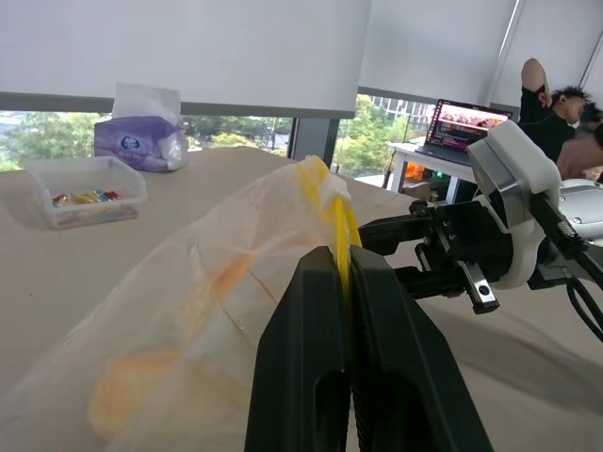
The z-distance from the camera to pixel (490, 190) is 18 cm.
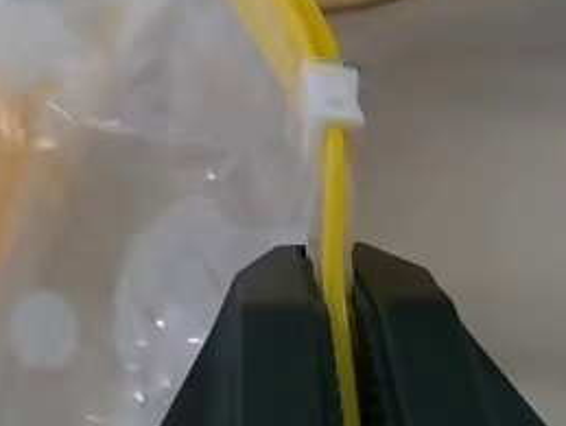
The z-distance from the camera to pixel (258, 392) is 7 cm.
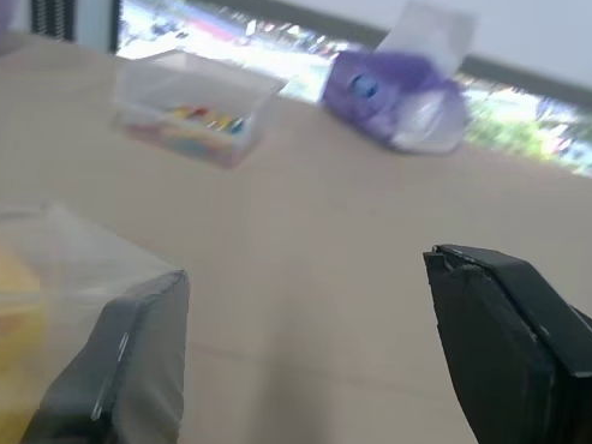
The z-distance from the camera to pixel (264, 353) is 18 cm.
